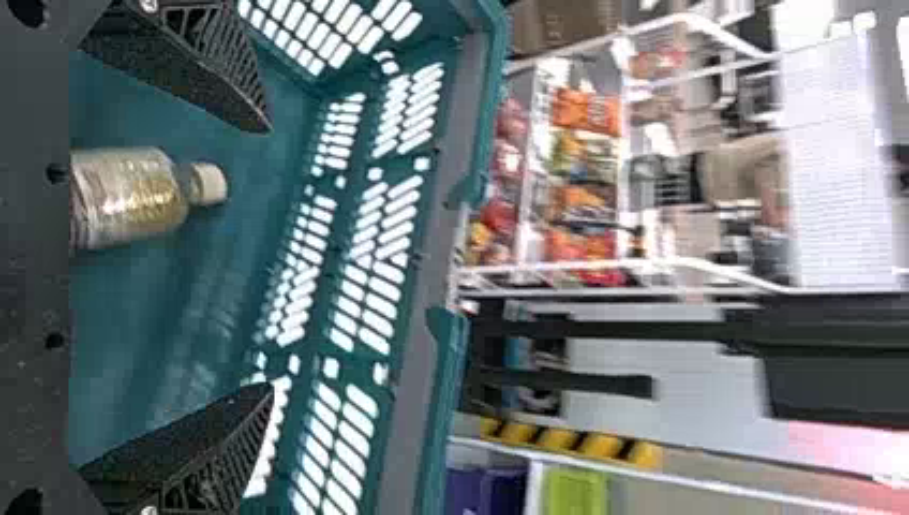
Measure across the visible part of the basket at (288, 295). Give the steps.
Real size ≈ 27.9 cm
Edges: (79, 255), (452, 257)
Size in pixels = sqrt((452 - 79)^2 + (257 - 255)^2) = 373 px
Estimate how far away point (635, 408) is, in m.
1.90
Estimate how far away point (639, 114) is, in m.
1.22
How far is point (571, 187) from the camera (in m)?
1.45
